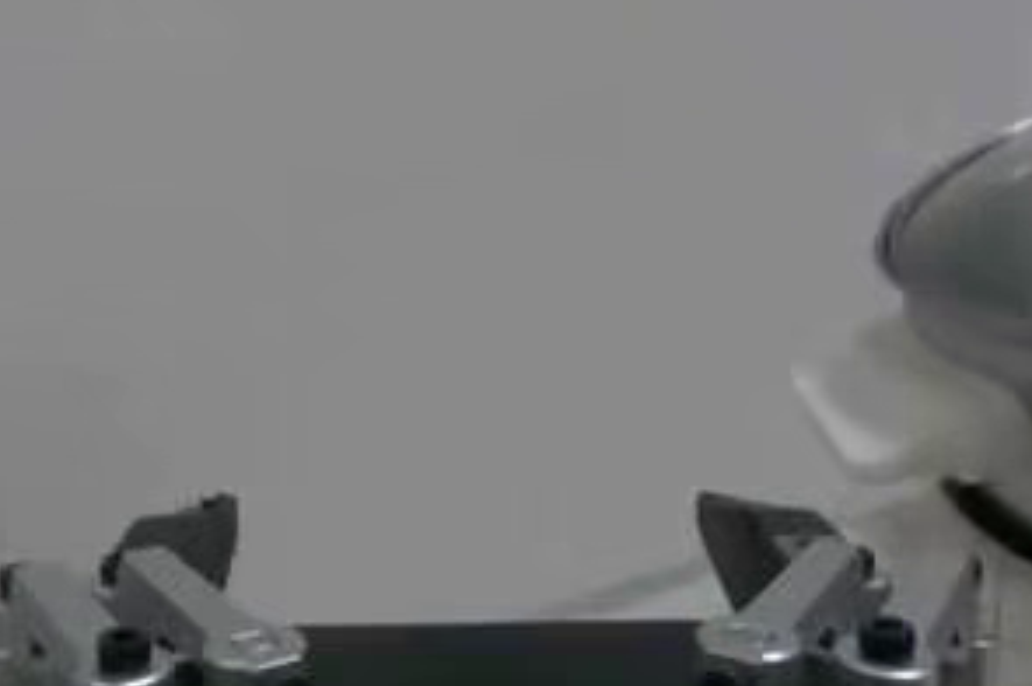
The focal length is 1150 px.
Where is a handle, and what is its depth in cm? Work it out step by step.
Position in the image: (914, 421)
Opposite edges: (838, 458), (980, 376)
Span in the image = √((980 − 838)² + (458 − 376)²) = 164 px
Actual span ≈ 4.2 cm
Distance = focal length × actual span / span in the image = 1150 × 4.2 / 164 = 29.5 cm
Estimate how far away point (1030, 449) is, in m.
0.285
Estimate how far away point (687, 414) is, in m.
0.638
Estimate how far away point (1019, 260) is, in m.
0.407
